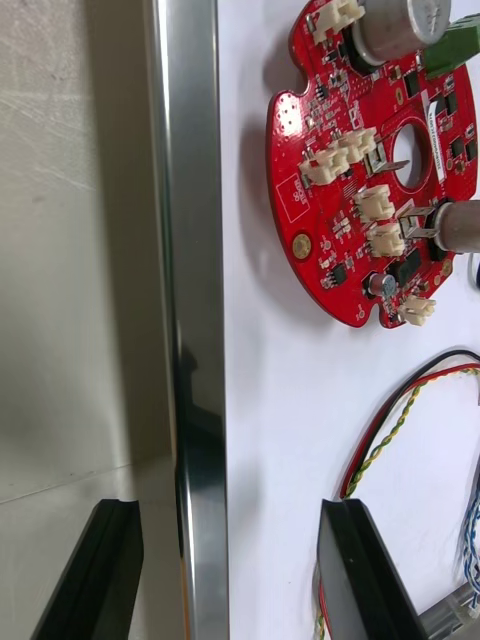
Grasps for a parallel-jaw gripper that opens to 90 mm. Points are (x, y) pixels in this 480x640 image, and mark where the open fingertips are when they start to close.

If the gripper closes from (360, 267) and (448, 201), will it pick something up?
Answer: No

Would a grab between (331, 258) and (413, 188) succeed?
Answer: Yes

